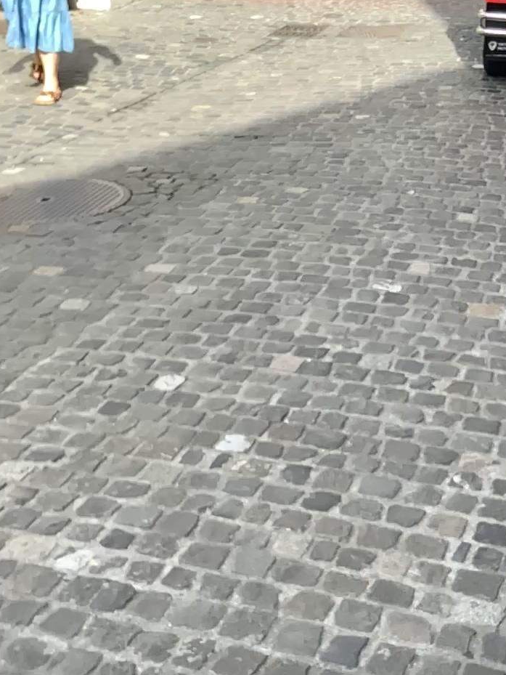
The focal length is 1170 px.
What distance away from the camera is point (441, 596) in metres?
2.46

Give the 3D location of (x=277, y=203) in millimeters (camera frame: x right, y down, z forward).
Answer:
(107, -560, 4994)

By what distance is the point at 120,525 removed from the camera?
9.03 feet

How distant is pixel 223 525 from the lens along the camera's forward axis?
274 centimetres

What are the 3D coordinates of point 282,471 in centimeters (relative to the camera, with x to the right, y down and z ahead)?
(8, 34, 297)

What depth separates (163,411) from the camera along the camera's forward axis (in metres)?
3.30

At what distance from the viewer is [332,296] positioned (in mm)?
4056

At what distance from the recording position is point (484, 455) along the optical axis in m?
3.03

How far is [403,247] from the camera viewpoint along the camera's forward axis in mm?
4476

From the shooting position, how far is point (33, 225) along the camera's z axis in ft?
16.2

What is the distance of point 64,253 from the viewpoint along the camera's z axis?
460cm
